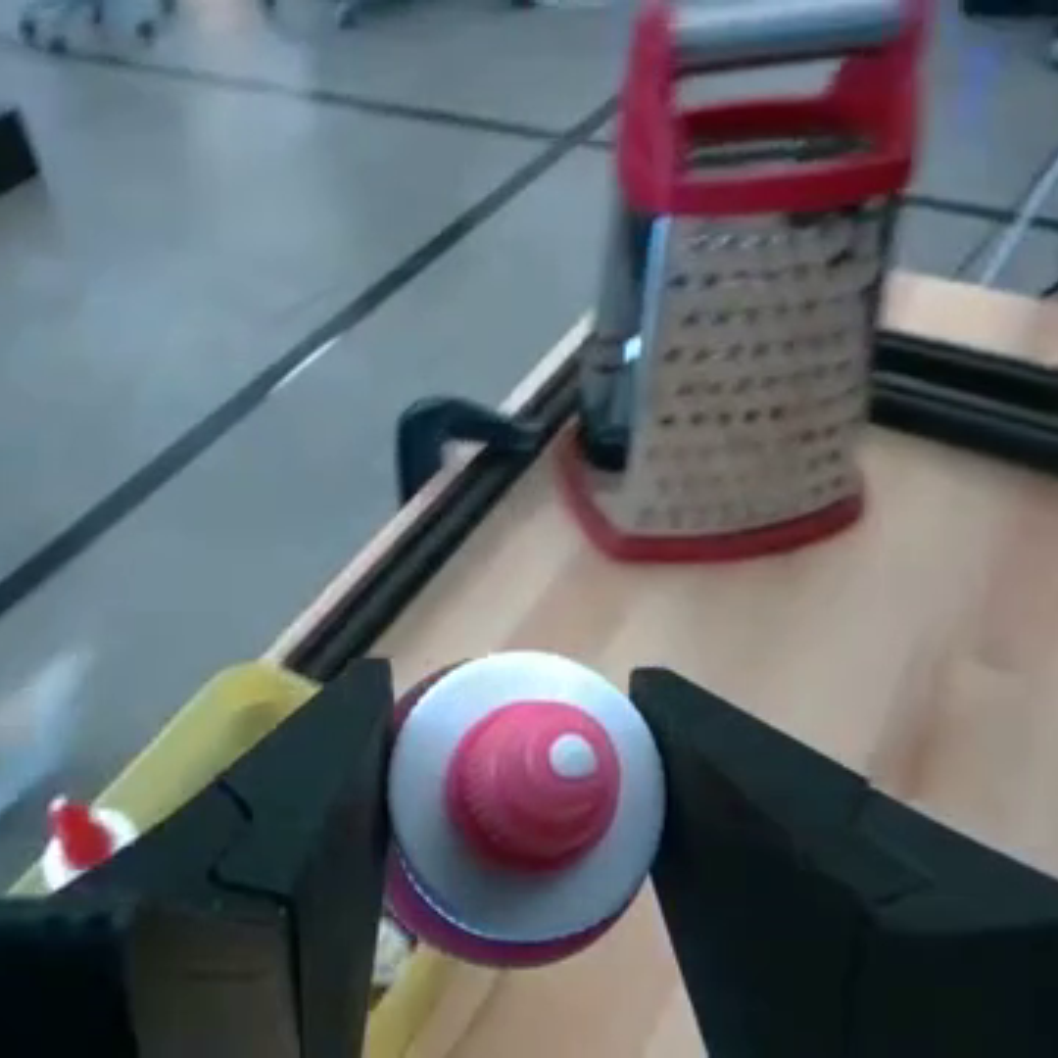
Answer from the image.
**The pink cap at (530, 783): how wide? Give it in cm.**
About 1.5 cm across.

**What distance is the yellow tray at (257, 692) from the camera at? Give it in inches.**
Roughly 14.6 in.

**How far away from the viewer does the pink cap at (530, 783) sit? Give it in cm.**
Depth: 8.2 cm.

